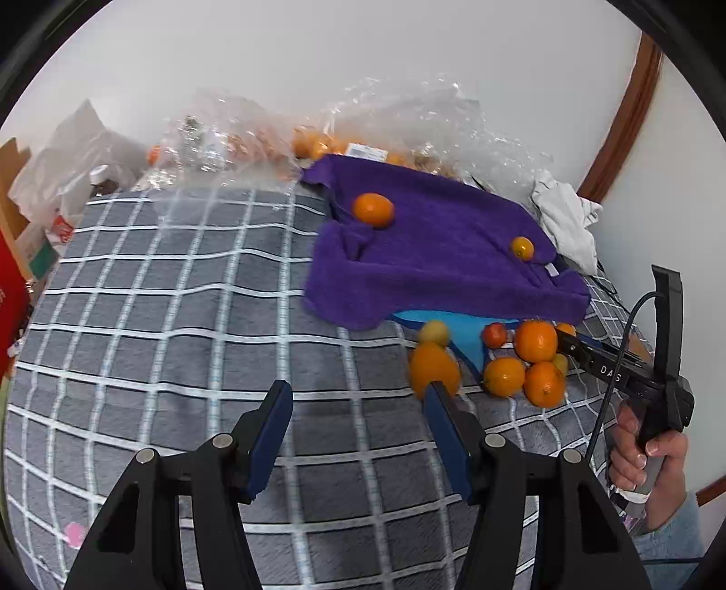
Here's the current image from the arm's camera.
The small orange near (x=374, y=209) has a width of 1.7 inches.
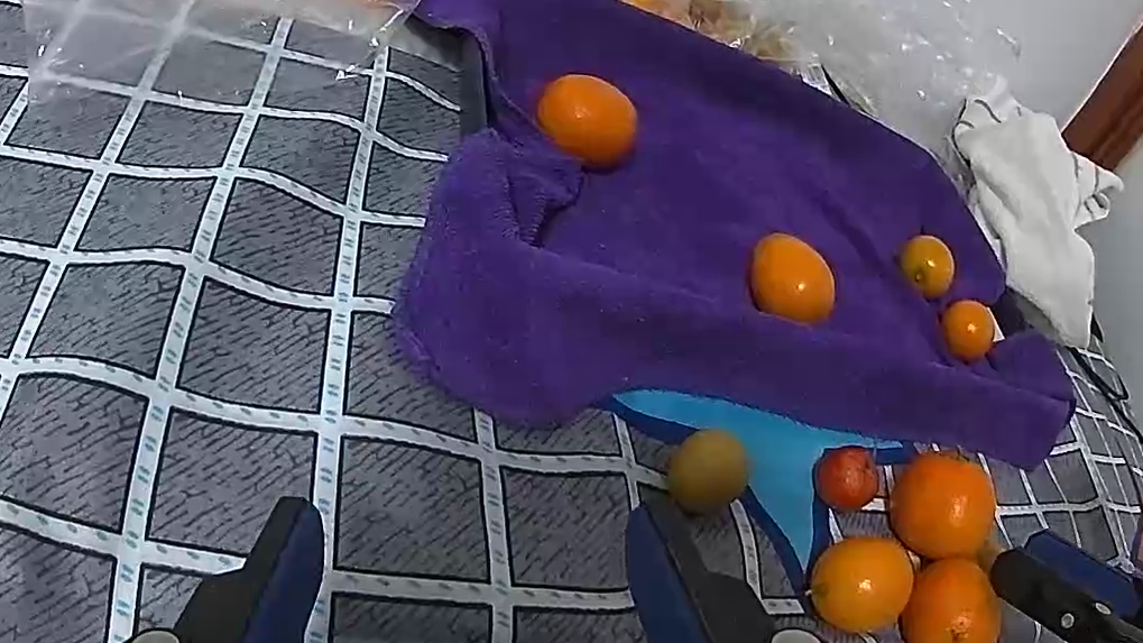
The orange fruit near (x=588, y=118) has a width of 1.6 inches.
